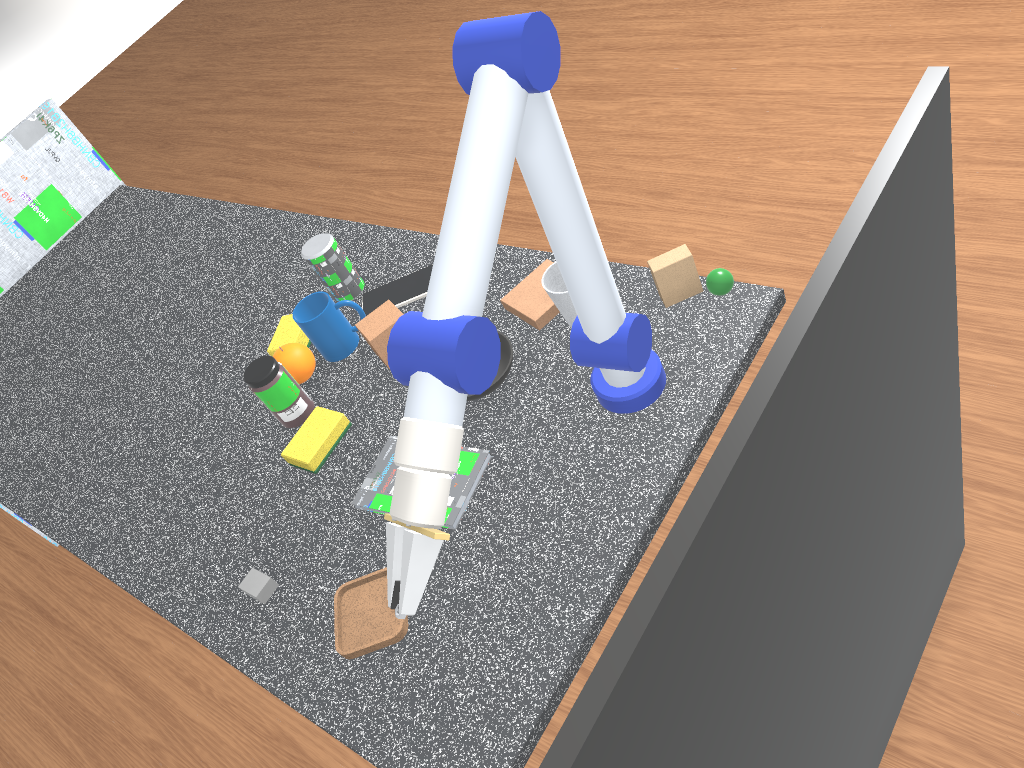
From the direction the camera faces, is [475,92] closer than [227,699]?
Yes

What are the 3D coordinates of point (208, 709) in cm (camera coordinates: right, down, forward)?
(-65.8, 70.6, 192.7)

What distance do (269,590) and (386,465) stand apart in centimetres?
23.9

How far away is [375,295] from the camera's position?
1.611m

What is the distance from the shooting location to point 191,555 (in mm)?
1369

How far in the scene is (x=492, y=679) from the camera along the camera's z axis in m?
1.042

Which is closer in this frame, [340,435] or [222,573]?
[222,573]

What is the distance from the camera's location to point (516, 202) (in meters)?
2.713

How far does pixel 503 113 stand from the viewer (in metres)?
0.883

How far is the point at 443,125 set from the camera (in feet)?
10.473

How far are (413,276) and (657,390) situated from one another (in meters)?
0.583

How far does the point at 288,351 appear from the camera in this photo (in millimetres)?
1499

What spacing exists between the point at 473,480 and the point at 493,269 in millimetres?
455

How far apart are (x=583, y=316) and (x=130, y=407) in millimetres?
1002

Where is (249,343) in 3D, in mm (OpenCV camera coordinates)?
(-496, -77, 1679)

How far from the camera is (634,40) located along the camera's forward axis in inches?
120.83
